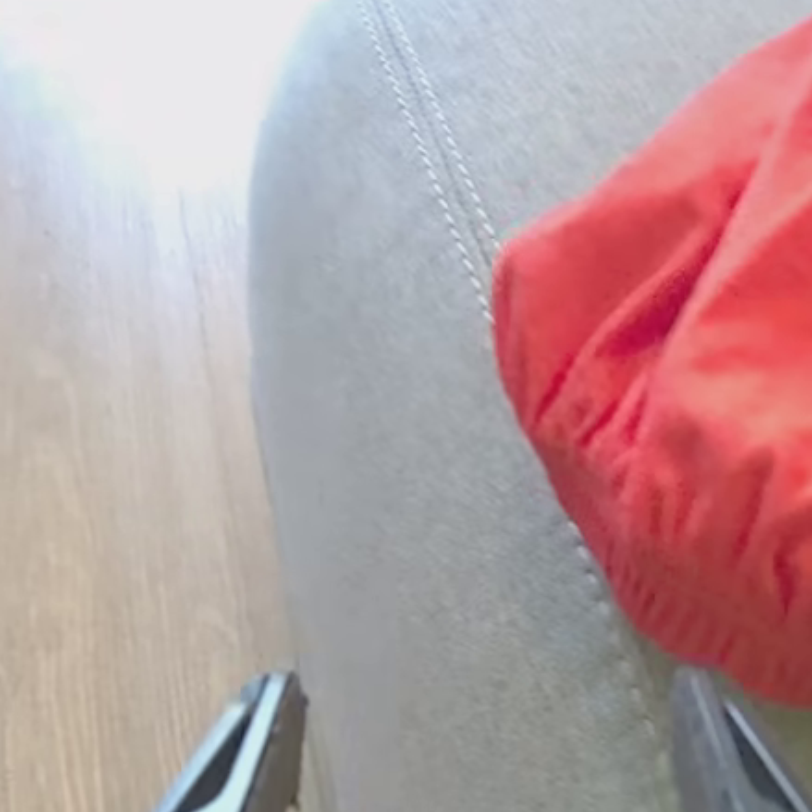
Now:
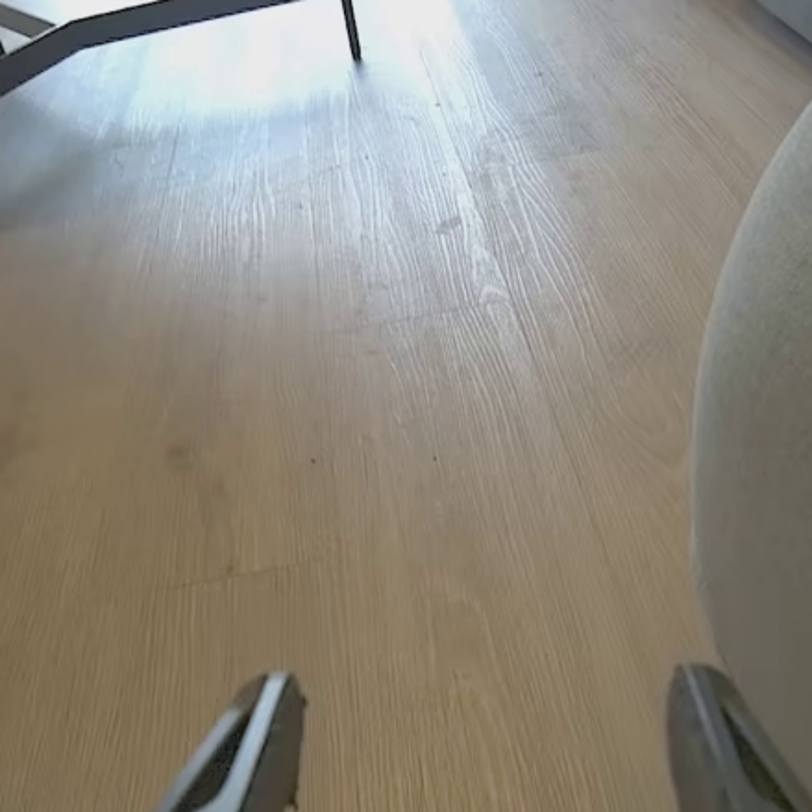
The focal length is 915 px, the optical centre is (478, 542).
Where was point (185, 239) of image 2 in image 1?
out of view
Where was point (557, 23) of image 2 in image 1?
out of view
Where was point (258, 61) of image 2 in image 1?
out of view
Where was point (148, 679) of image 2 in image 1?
out of view
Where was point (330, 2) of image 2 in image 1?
out of view
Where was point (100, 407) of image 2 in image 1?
out of view
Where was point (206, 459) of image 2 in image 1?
out of view
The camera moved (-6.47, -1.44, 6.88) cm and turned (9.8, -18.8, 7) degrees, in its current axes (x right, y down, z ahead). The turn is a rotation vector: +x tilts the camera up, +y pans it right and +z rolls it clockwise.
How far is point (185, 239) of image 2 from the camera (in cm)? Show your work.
Match in image 1: out of view, so can't triangulate
Depth by eye ≈ 101.9 cm
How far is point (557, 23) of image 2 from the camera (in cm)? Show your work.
Match in image 1: out of view, so can't triangulate
Depth by eye ≈ 134.8 cm
